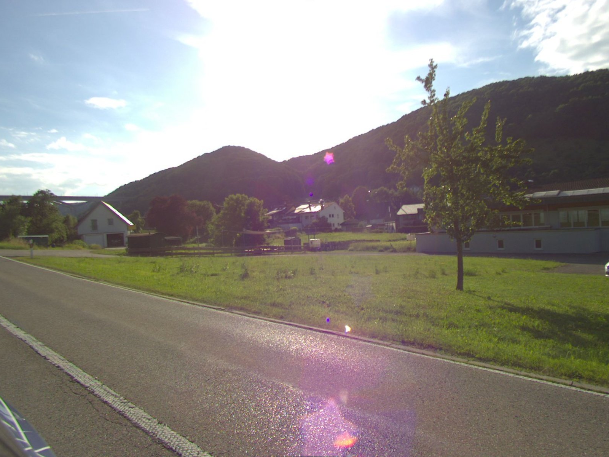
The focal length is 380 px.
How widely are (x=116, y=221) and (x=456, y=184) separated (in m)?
74.1

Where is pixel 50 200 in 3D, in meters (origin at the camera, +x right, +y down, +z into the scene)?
(-38.74, -4.19, 58.74)

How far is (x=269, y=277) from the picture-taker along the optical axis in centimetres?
1475

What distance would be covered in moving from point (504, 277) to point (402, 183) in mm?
7950

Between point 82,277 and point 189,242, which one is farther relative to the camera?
point 189,242

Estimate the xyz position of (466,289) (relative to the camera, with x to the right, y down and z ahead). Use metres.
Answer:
(5.13, 1.86, 11.88)

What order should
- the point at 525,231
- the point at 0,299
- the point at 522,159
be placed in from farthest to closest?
the point at 525,231 > the point at 522,159 > the point at 0,299

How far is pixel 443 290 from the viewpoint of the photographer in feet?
37.7

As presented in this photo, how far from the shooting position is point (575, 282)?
44.8 feet

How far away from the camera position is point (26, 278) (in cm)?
1313

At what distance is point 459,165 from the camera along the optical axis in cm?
1073

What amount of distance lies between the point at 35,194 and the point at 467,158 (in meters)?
63.8

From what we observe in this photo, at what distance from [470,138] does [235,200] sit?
54765 mm

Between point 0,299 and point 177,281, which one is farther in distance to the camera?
point 177,281

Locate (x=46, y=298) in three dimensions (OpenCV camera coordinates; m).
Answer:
(-6.00, 1.57, 8.98)

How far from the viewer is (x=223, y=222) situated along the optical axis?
62.9m

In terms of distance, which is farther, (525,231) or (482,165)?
(525,231)

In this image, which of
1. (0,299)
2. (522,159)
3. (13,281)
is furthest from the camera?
(13,281)

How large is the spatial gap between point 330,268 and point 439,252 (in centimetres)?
2176

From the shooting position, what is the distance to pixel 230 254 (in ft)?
127

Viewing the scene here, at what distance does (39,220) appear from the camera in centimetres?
5805

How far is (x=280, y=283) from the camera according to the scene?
13210 millimetres

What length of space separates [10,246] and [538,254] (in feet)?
170
